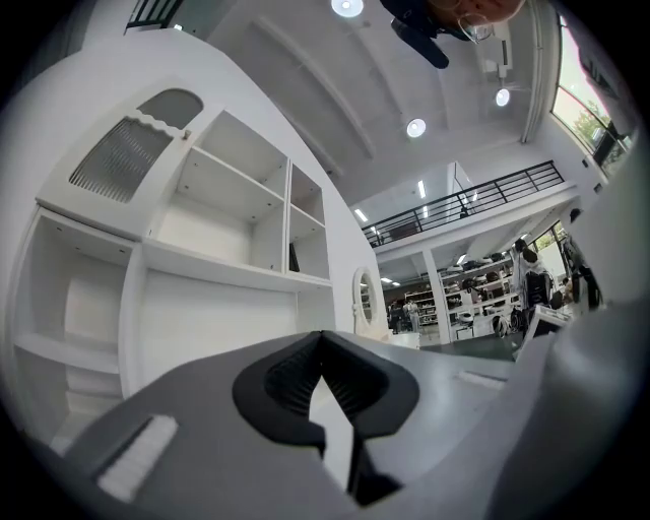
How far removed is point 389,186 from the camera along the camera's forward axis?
4.862 meters

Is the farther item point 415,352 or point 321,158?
point 321,158

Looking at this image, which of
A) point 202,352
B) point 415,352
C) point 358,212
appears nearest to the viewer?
point 415,352

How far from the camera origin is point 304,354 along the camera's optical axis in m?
0.087

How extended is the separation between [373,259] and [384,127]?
14.405 feet

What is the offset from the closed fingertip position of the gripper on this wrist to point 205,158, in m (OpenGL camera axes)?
(-0.363, 0.357, -0.255)

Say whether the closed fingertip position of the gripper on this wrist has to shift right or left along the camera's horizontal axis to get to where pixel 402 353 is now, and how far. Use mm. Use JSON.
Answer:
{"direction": "right", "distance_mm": 38}

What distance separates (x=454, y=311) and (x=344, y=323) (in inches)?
150.55

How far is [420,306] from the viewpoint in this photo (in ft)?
18.231

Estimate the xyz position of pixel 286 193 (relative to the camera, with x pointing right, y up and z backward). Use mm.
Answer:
(-141, 272, -629)

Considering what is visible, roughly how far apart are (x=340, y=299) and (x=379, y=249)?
343.1 centimetres

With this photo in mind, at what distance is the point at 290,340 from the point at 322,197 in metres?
0.900

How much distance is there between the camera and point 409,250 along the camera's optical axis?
12.383 feet

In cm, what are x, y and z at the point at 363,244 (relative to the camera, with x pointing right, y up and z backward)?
(62.3, 17.1, -214.5)

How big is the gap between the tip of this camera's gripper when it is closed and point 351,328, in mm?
1302

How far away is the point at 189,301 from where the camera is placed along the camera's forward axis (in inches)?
16.72

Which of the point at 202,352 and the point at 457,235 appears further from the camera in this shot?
the point at 457,235

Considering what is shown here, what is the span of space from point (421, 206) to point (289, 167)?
4566mm

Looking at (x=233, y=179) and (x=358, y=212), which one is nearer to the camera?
(x=233, y=179)

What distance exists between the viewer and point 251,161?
699 mm

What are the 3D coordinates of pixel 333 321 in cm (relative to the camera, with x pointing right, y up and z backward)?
(6.4, -29.7, -66.2)

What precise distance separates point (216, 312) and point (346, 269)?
3.828ft

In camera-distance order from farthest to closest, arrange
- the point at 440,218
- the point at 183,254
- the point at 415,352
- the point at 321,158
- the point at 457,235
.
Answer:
the point at 321,158, the point at 440,218, the point at 457,235, the point at 183,254, the point at 415,352

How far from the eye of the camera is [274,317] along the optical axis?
69.2 cm

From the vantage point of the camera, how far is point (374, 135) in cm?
396.0

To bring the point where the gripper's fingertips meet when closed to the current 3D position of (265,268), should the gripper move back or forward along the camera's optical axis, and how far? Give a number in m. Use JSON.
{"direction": "forward", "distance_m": 0.454}

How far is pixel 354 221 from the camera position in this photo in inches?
84.07
